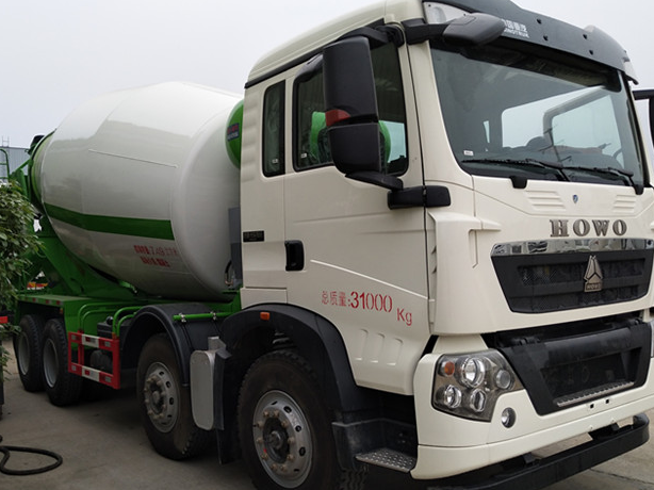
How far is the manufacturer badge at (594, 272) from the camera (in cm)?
348.3
